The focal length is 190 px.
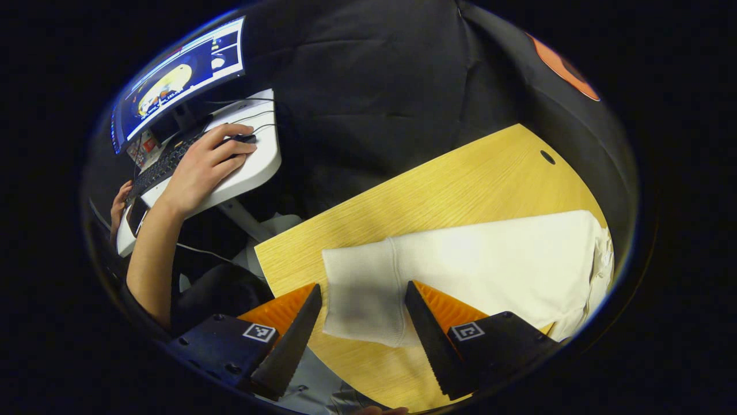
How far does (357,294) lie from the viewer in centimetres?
13.9

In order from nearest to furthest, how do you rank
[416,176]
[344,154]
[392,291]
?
[392,291]
[416,176]
[344,154]

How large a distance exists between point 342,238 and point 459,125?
696mm

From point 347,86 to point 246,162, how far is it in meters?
0.464

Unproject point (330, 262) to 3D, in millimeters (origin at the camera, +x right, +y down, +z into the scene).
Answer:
(-32, 50, 154)

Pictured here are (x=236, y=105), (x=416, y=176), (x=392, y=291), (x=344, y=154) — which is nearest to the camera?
(x=392, y=291)

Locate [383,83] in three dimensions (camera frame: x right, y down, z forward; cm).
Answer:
(5.0, -46.8, 45.3)

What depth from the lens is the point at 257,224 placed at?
729mm

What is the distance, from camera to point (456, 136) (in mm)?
624

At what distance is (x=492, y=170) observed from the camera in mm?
235

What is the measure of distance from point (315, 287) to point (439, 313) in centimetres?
9.2

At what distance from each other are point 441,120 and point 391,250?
2.117 ft

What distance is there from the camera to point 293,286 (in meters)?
0.142

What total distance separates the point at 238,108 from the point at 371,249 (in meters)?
0.572

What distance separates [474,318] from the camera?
0.242ft

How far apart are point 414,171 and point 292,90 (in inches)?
22.07

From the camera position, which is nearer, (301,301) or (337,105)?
(301,301)

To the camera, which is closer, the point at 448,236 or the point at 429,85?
the point at 448,236

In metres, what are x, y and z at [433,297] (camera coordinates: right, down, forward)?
(0.045, 0.066, 0.108)

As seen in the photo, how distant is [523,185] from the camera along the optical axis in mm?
219

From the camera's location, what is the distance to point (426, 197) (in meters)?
0.202

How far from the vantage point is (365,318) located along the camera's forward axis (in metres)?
0.126

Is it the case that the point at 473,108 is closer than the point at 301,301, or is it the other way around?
the point at 301,301
